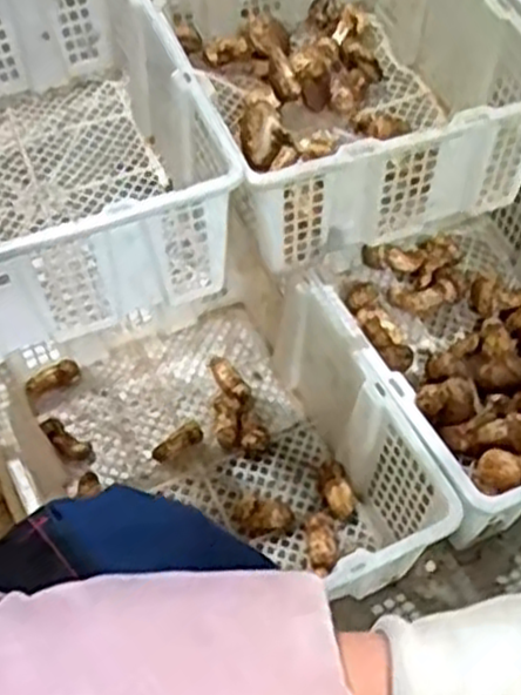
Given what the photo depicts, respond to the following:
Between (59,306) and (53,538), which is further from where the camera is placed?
(59,306)

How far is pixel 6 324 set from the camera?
848 mm

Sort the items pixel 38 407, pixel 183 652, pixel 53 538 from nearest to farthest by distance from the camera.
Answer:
pixel 183 652 → pixel 53 538 → pixel 38 407

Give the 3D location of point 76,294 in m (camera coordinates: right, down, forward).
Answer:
(-0.177, -0.051, 0.853)

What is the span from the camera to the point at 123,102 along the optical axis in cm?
108.7

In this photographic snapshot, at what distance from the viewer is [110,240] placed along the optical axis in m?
0.79

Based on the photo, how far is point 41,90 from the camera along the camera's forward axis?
1128 mm

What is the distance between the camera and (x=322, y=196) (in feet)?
2.80

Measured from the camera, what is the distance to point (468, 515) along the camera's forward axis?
0.80 meters

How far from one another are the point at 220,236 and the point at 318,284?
0.15m

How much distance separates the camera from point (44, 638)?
29.0 cm

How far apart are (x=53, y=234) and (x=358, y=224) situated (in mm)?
327

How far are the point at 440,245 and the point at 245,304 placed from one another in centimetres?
26.3

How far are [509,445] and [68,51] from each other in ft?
2.35

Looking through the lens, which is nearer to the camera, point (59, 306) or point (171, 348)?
point (59, 306)

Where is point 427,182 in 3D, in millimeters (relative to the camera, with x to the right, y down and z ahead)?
(172, -169, 899)

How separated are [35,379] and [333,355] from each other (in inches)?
14.52

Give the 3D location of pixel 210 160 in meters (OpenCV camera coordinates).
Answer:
(-0.046, -0.173, 0.819)

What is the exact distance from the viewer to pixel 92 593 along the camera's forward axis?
0.31m

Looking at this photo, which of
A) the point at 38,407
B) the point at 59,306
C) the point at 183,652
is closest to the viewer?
the point at 183,652

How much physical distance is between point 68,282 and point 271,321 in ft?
1.00

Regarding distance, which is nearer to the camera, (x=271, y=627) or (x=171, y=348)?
(x=271, y=627)

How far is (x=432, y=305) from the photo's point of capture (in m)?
1.11
